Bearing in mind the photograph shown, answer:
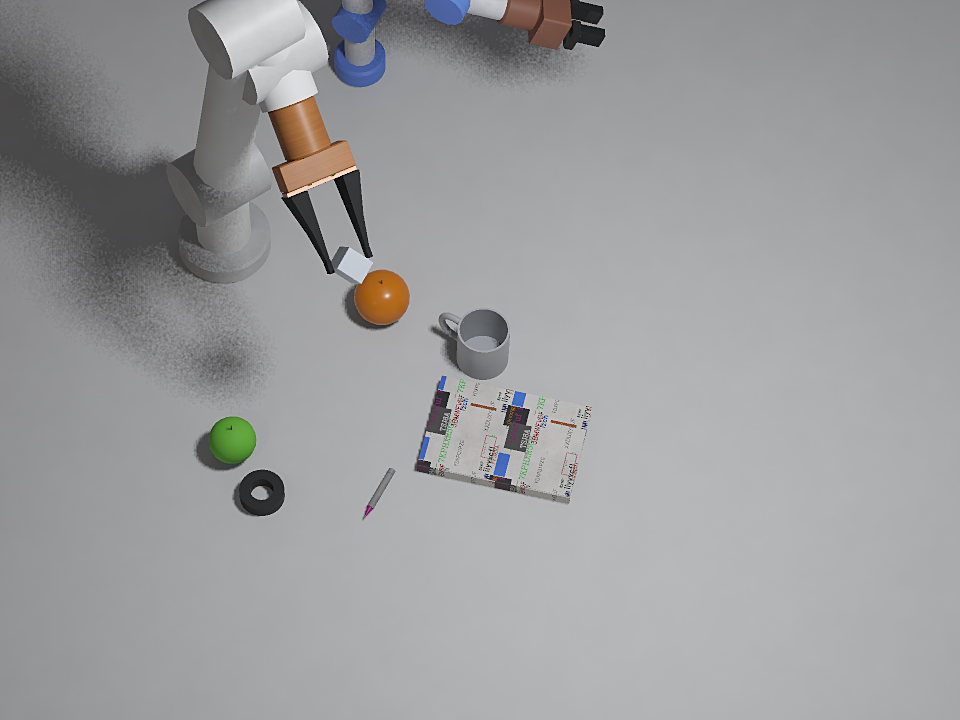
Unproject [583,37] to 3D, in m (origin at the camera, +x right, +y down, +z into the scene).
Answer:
(0.141, -0.440, 4.194)

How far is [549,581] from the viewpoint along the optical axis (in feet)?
13.598

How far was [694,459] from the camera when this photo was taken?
4.246 meters

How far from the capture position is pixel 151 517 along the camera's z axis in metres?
4.180

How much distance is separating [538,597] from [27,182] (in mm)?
989

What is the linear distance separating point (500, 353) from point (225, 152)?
485 mm

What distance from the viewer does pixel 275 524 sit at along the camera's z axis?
4.179 meters

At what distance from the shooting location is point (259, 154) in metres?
4.228

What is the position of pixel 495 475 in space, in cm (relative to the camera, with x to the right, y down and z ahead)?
(2.1, 15.8, 420.5)

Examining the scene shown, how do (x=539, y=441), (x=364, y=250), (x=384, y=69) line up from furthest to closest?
(x=384, y=69) → (x=539, y=441) → (x=364, y=250)

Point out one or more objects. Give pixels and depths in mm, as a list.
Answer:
- mug [480, 341]: 4331 mm
- book [504, 439]: 4234 mm

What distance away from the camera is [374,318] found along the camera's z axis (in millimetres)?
4304

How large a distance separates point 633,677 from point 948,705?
41.8cm

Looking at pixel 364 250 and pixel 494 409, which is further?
pixel 494 409

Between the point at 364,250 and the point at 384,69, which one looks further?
the point at 384,69

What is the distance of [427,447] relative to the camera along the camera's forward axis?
4225mm

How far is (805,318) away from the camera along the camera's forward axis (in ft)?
14.331

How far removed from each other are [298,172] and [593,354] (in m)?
0.611
